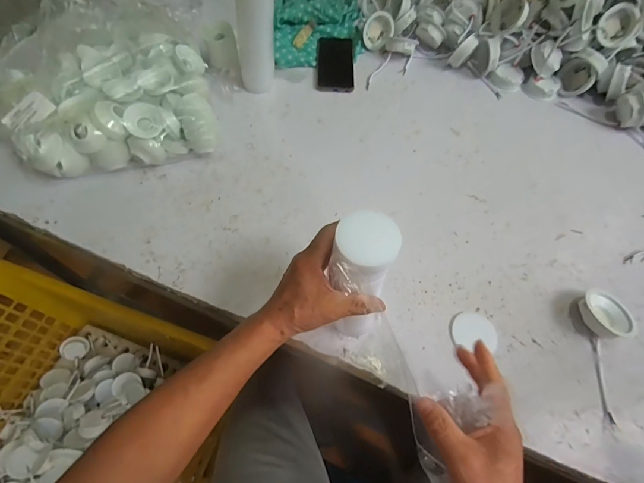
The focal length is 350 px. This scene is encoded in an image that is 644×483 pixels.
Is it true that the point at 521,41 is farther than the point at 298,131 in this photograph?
Yes

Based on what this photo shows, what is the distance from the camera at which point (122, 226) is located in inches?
20.63

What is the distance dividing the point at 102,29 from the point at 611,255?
940 mm

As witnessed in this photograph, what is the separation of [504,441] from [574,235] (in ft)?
1.34

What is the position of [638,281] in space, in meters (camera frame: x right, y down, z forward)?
(0.467, 0.058, 0.512)

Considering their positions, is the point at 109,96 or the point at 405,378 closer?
the point at 405,378

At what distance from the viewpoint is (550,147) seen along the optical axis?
0.64 meters

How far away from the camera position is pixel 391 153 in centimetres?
61.7

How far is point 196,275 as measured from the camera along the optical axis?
1.612 ft

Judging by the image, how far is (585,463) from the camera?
0.40 metres

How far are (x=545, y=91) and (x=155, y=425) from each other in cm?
85.6

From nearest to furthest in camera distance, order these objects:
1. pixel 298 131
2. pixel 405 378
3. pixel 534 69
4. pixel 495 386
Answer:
pixel 495 386
pixel 405 378
pixel 298 131
pixel 534 69

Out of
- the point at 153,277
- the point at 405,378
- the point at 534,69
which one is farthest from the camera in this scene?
the point at 534,69

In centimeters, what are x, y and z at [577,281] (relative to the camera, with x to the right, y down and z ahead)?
(37.4, 5.8, 50.7)

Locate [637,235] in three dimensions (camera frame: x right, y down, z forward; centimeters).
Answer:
(50.5, -0.9, 55.6)

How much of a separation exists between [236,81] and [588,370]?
73.0cm

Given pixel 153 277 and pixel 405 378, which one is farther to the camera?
pixel 153 277

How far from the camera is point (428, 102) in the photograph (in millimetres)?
690

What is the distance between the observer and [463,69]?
74.5 centimetres

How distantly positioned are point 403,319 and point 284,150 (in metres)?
0.35

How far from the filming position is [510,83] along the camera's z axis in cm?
70.5

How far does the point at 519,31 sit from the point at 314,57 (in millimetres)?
412

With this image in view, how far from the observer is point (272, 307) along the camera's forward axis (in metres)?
0.34
